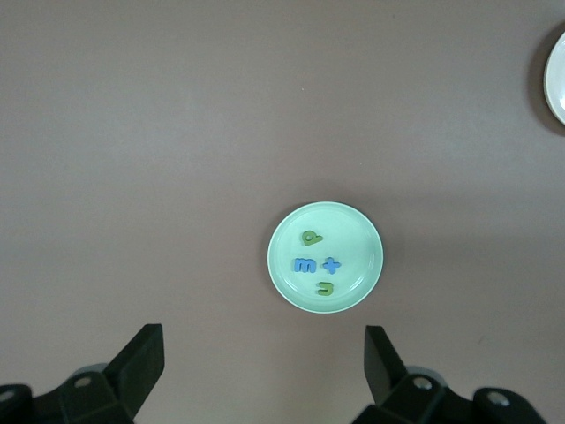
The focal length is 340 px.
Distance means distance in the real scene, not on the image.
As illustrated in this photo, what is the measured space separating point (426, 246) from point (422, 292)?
0.09 metres

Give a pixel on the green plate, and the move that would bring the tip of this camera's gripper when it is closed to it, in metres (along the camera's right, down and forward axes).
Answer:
(362, 230), offset (0.146, -0.036, 0.438)

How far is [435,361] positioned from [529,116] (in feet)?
1.56

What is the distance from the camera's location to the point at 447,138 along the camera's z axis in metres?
0.59

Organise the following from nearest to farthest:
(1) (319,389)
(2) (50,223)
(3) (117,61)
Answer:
(3) (117,61), (2) (50,223), (1) (319,389)

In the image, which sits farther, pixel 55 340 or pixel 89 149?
pixel 55 340

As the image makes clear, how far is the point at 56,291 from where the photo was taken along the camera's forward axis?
62.3cm

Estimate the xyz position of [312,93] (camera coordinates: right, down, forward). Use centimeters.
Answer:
(4.5, -20.6, 57.6)

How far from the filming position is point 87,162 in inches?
23.16

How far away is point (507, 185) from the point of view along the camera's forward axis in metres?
0.60

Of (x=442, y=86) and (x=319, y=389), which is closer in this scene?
(x=442, y=86)

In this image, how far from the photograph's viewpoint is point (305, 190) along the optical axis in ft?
1.97

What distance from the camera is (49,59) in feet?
1.84

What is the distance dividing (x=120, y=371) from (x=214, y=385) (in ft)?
2.01

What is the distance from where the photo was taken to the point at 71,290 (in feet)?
2.05

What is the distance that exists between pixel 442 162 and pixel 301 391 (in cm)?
50.2

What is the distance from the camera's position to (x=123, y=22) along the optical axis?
1.819 ft

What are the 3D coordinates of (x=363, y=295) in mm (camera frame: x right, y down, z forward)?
(137, 140, 601)
